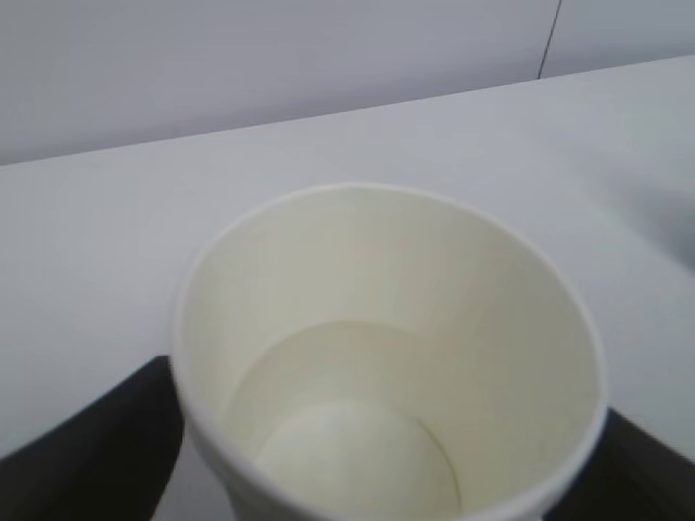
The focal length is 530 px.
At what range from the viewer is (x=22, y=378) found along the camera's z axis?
0.171m

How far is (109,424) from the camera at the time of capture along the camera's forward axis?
0.087 m

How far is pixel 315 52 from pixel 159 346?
0.216 meters

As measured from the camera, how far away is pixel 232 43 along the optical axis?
30.3cm

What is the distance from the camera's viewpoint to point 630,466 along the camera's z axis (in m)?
0.080

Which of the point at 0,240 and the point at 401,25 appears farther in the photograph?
the point at 401,25

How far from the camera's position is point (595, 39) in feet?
1.446

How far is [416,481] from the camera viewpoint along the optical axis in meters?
0.150

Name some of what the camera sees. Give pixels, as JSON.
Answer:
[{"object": "cup", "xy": [434, 282]}]

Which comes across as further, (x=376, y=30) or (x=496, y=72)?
(x=496, y=72)

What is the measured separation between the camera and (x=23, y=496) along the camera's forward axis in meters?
0.068

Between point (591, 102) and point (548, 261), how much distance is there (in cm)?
20.3

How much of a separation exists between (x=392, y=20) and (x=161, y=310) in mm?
242

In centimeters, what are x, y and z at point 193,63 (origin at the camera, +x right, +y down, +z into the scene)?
(-8.5, -10.0, 29.8)

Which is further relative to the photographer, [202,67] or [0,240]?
[202,67]

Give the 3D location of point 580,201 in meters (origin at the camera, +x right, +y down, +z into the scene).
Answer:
(0.121, -0.022, 0.280)

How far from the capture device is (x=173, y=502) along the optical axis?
145mm

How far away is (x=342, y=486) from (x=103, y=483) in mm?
78
